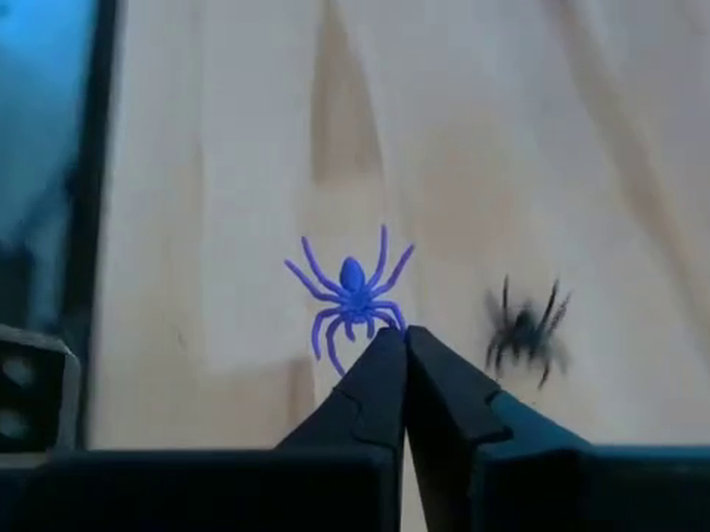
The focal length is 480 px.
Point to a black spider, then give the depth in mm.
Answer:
(528, 333), 158 mm

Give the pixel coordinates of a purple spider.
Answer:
(354, 296)

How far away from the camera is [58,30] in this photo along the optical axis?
28.7cm

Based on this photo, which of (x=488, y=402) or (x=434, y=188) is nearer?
(x=488, y=402)

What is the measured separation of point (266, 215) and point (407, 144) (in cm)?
6.5

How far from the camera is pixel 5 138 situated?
0.867 feet

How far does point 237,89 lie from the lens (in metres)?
0.231

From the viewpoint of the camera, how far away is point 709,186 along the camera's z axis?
0.158 meters

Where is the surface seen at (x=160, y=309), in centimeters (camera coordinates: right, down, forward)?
(-8.0, 1.8, 19.9)

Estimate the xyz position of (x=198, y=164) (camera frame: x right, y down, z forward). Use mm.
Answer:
(-71, -46, 221)

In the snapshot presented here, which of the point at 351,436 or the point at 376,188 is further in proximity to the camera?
the point at 376,188

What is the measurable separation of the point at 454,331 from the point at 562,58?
119mm

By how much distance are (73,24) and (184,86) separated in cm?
10.6

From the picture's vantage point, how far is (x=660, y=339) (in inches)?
5.78

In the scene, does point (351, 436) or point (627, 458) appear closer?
point (627, 458)

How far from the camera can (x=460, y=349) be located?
0.530 feet

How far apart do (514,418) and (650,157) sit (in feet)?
0.473

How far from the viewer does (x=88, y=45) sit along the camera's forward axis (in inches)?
10.79

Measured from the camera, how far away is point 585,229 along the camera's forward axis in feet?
0.540
